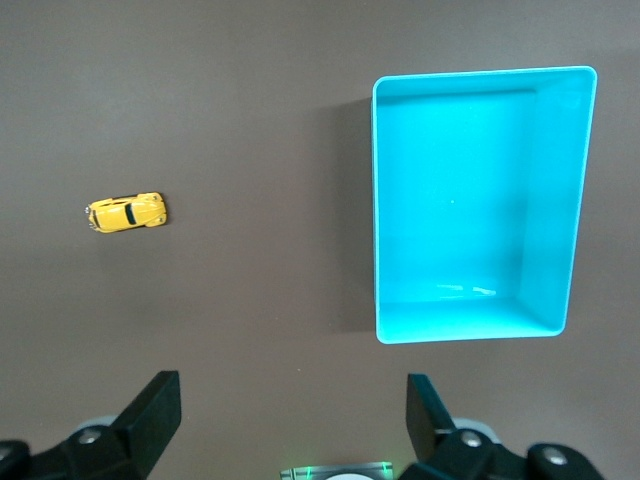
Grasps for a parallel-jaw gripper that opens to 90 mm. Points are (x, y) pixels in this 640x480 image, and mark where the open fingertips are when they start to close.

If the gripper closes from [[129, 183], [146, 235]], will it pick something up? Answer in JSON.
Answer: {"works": true}

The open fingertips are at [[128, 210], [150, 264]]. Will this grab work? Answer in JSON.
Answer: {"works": false, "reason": "finger_hits_object"}

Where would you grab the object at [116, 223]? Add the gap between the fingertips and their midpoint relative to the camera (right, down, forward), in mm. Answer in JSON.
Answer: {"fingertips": [[123, 190], [135, 233]], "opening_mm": 63, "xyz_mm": [-276, -42, 550]}

